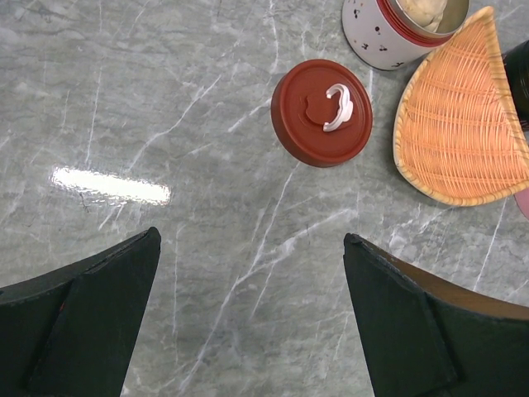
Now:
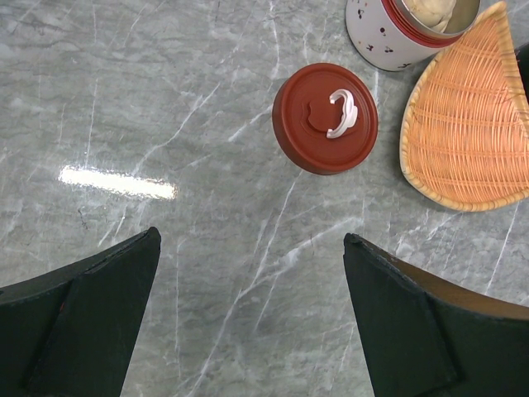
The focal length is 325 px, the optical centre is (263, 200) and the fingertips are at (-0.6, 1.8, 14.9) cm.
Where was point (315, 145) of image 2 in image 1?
[312, 137]
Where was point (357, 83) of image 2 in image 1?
[353, 80]
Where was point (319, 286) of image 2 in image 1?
[314, 275]
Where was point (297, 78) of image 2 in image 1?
[295, 73]
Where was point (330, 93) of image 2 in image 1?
[327, 88]
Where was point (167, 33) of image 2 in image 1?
[170, 26]
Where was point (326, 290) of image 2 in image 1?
[321, 279]
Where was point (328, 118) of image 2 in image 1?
[325, 112]
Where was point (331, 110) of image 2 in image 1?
[327, 104]
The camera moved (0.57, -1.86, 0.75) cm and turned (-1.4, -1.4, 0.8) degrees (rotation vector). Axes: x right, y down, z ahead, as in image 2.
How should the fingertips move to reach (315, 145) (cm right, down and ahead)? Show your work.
In image 1: (312, 137)
Lens distortion: small
Without the rotation = (312, 137) rotated by (1.4, 1.4, -0.8) degrees = (319, 128)
Shift in y = 128 - 145 = -17 px
Pixels from centre = 128 - 200 = -72 px
Depth = (focal length · move down - pixels from centre · move ahead) / shift = (325 · (-1.86) - (-72) · 0.75) / (-17) = (-604.5 - (-54)) / (-17) = -550.5 / (-17) = 32.4 cm
Right of the camera = (x - centre x) · depth / focal length = (315 - 263) · 32.4 / 325 = 5.2 cm
Down from the camera = (y - centre y) · depth / focal length = (145 - 200) · 32.4 / 325 = -5.5 cm
From the fingertips = (right, down, depth) - fingertips = (5.2, -5.5, 32.4) - (-0.6, 1.8, 14.9) = (5.8, -7.3, 17.5) cm
Would the fingertips close on that exact spot? no
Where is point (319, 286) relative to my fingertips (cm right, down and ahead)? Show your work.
In image 1: (314, 275)
Lens distortion: small
Without the rotation = (314, 275) rotated by (1.4, 1.4, -0.8) degrees = (323, 266)
Shift in y = 266 - 286 = -20 px
Pixels from centre = 266 - 200 = 66 px
Depth = (focal length · move down - pixels from centre · move ahead) / shift = (325 · (-1.86) - 66 · 0.75) / (-20) = (-604.5 - 49.5) / (-20) = -654 / (-20) = 32.7 cm
Right of the camera = (x - centre x) · depth / focal length = (319 - 263) · 32.7 / 325 = 5.6 cm
Down from the camera = (y - centre y) · depth / focal length = (286 - 200) · 32.7 / 325 = 8.7 cm
From the fingertips = (right, down, depth) - fingertips = (5.6, 8.7, 32.7) - (-0.6, 1.8, 14.9) = (6.2, 6.9, 17.8) cm
Would the fingertips close on that exact spot? no
